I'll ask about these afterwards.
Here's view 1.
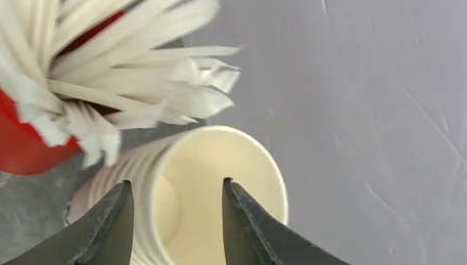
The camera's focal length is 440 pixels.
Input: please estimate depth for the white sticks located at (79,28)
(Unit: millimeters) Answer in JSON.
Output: {"result_mm": 292}
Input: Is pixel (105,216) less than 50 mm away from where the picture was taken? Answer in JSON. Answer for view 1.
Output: {"result": false}
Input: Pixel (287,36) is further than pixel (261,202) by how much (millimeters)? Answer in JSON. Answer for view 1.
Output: {"result_mm": 179}
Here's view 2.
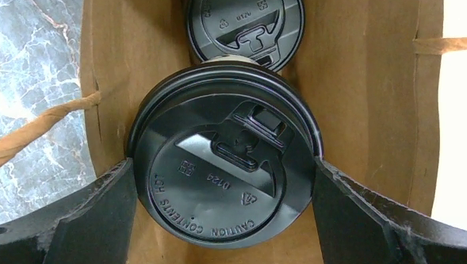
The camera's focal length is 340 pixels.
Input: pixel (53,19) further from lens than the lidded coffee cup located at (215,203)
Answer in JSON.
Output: {"result": true}
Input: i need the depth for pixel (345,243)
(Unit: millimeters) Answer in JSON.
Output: {"result_mm": 105}
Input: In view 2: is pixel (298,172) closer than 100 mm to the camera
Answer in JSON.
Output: {"result": false}
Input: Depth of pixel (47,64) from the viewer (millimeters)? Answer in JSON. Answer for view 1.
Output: {"result_mm": 298}
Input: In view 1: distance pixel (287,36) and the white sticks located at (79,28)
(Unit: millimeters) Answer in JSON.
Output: {"result_mm": 224}
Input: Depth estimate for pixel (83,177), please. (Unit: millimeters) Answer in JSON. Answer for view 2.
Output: {"result_mm": 329}
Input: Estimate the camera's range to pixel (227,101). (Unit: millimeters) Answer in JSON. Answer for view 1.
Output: {"result_mm": 241}
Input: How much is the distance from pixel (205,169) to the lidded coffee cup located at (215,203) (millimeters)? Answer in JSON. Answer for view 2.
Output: {"result_mm": 17}
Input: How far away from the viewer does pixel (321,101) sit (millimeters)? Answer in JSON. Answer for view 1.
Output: {"result_mm": 435}
